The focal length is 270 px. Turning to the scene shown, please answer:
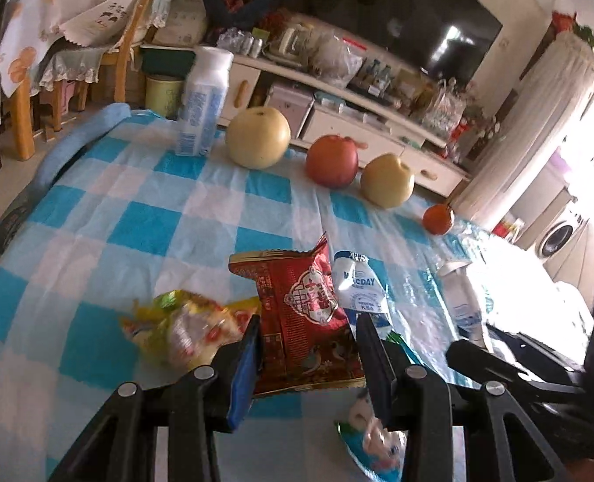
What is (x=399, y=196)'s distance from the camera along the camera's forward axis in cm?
36.6

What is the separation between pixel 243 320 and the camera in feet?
0.552

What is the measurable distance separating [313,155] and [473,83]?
5.741 ft

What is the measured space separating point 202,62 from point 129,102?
4.452ft

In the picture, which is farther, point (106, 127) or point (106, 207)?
point (106, 127)

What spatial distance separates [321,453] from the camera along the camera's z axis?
13.4 cm

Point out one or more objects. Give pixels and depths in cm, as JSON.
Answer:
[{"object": "crumpled yellow wrapper", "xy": [183, 326], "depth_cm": 13.2}, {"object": "red snack wrapper", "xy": [301, 317], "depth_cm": 10.6}, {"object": "blue cartoon-printed wrapper", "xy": [375, 454], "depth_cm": 12.5}]

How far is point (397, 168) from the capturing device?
0.352 meters

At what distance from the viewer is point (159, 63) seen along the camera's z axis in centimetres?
99.4

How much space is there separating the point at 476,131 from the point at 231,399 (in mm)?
1980

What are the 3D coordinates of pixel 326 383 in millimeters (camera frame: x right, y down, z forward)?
(12, 61, 104)

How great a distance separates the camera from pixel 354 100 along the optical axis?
1195mm

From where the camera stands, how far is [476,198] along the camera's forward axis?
151.8cm

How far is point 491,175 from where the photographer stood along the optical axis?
4.611 feet

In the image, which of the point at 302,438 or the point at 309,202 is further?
the point at 309,202

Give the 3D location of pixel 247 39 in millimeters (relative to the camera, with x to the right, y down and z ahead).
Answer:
(-230, -893, 931)

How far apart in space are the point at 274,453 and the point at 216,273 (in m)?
0.140

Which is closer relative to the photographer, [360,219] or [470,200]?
[360,219]
